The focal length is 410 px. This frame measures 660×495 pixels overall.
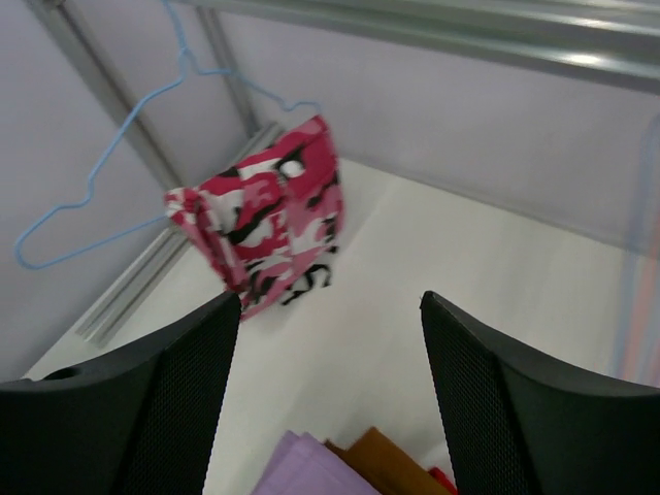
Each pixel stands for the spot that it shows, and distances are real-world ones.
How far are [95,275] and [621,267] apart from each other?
36.50 inches

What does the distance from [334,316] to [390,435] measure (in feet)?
0.669

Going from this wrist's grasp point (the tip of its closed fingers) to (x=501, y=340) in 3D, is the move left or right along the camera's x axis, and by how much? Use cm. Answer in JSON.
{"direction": "right", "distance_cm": 4.1}

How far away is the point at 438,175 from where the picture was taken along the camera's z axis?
0.785 m

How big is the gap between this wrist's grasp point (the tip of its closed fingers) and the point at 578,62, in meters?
0.182

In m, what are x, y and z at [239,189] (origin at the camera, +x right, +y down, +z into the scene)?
(-0.111, -0.072, 0.474)

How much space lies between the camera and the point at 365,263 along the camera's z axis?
723 millimetres

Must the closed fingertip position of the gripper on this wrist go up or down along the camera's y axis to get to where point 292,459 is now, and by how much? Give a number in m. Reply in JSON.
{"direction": "down", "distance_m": 0.174}

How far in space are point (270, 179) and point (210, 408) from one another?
41.3 cm

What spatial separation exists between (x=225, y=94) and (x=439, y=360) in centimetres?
89.9

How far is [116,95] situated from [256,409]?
1.663ft

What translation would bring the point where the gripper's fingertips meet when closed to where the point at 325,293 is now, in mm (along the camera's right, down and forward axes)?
(-15, 57, 552)

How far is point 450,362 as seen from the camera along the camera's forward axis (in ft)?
0.373

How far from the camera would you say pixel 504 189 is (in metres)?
0.723

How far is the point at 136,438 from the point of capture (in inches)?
2.86

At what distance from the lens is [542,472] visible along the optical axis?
6.8 cm

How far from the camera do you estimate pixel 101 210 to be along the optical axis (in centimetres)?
72.4

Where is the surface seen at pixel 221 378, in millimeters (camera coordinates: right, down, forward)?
(-35, 40, 125)

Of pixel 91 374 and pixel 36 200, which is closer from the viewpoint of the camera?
pixel 91 374

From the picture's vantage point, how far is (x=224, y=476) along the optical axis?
563 millimetres

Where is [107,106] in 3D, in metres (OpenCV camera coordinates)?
(-0.330, -0.209, 0.581)

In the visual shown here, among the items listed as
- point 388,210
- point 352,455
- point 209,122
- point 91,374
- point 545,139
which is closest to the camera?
point 91,374

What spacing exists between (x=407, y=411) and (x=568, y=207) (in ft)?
1.427

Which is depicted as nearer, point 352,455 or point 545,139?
point 352,455

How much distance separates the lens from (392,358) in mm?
619

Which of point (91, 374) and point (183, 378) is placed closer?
point (91, 374)

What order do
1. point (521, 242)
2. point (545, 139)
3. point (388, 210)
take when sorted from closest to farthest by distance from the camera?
point (545, 139)
point (521, 242)
point (388, 210)
